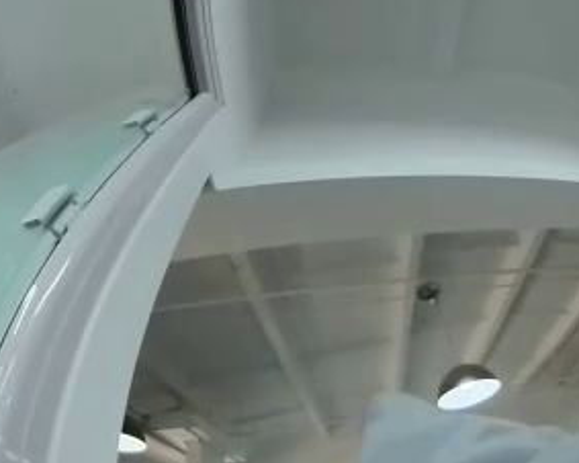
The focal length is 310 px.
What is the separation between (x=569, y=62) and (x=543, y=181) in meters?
1.93

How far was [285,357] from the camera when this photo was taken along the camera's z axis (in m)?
3.37

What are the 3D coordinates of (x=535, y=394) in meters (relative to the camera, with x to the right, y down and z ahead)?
(4.743, 3.168, 4.200)

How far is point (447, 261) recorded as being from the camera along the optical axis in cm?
297.6

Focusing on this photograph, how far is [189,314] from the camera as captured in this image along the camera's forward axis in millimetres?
3155

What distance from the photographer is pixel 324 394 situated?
14.311 ft

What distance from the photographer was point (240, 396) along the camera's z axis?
415.0 centimetres

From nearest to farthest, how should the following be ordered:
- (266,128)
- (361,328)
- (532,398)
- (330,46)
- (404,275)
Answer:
(266,128) < (330,46) < (404,275) < (361,328) < (532,398)

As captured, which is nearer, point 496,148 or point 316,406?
point 496,148

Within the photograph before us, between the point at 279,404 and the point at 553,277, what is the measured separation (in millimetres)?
4373

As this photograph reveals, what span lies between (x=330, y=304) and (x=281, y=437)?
12.016 ft

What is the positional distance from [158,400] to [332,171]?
3.96m

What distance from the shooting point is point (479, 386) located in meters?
1.67

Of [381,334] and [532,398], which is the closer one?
[381,334]

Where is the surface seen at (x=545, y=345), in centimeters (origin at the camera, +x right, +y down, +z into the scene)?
(427.7, 180.9, 376.9)

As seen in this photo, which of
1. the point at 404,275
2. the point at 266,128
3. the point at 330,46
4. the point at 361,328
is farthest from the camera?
the point at 361,328

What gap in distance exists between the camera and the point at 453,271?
305.1 cm

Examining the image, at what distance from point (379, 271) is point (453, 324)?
1.65m

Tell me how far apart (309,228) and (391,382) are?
4.25m

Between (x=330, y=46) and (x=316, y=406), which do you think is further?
(x=316, y=406)

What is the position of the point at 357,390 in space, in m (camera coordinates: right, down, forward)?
(0.913, 2.438, 4.335)

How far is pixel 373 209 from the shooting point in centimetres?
89.2

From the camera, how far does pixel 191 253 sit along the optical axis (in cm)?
101.4
